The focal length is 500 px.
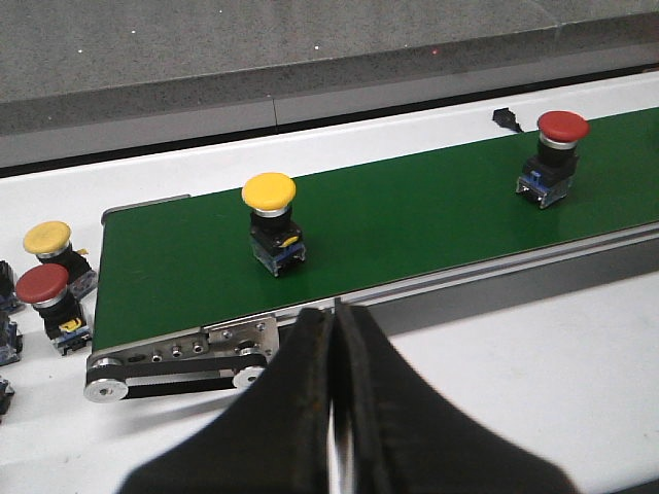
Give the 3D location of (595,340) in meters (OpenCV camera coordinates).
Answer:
(0.219, 0.096, 0.420)

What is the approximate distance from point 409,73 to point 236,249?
35.3cm

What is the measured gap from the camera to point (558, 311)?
0.44m

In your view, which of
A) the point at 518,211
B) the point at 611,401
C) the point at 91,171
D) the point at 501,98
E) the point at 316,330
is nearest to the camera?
the point at 316,330

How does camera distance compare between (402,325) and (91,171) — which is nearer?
(402,325)

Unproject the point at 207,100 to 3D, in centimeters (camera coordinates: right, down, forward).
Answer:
(-14.7, -14.8, 60.6)

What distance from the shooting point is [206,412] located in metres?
0.39

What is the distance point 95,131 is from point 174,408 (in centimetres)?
36.6

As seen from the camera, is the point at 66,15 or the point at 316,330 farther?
the point at 66,15

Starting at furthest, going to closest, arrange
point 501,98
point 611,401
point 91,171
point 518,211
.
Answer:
point 501,98 → point 91,171 → point 518,211 → point 611,401

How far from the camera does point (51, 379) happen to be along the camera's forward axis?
1.364 feet

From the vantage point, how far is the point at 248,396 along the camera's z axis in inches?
3.06

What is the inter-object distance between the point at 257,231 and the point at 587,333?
286 millimetres

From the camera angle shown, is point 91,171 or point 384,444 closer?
point 384,444

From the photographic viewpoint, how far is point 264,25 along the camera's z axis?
675 mm

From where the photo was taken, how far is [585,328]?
1.405 ft

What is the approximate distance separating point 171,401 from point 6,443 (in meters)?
0.12

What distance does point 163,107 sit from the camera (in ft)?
1.97

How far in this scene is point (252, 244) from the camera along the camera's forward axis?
38.9 cm

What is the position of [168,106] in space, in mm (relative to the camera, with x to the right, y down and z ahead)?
(-192, -139, 600)

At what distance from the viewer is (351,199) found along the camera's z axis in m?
0.46

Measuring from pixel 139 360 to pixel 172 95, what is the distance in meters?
0.34

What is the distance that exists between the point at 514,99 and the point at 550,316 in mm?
365
